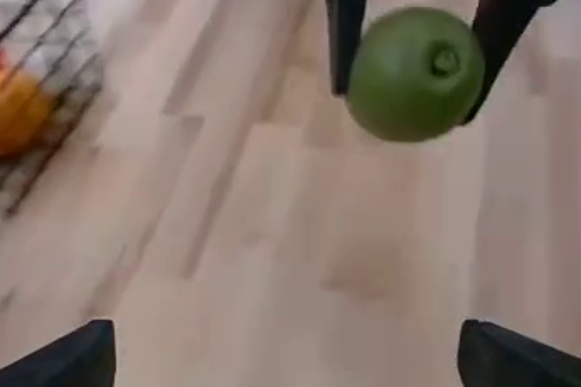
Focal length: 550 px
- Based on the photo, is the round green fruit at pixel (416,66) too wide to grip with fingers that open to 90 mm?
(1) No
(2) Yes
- (1) No
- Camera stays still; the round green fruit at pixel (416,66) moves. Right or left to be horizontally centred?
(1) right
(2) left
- (2) left
